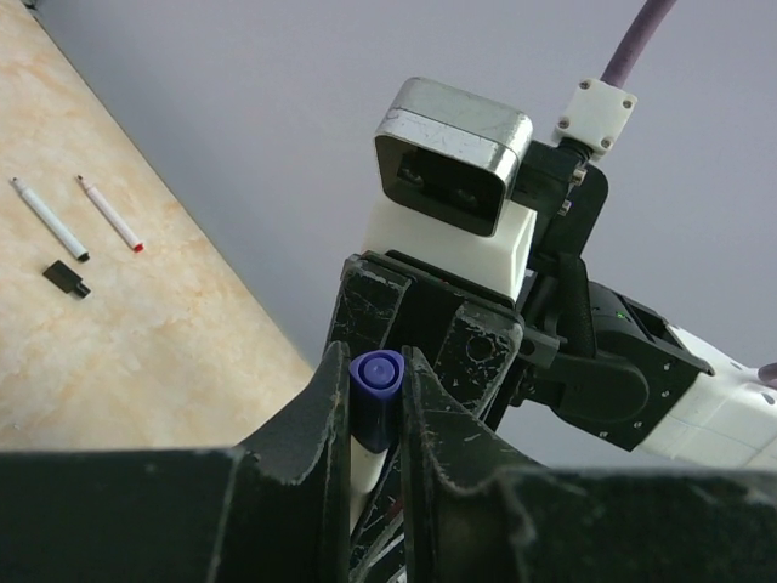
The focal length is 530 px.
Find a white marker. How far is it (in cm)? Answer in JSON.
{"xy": [32, 199], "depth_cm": 42.2}
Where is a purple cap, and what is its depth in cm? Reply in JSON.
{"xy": [375, 369], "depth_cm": 11.8}
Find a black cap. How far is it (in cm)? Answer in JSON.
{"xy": [57, 273], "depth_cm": 39.5}
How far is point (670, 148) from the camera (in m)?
0.544
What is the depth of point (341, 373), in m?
0.119
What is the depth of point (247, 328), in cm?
57.0
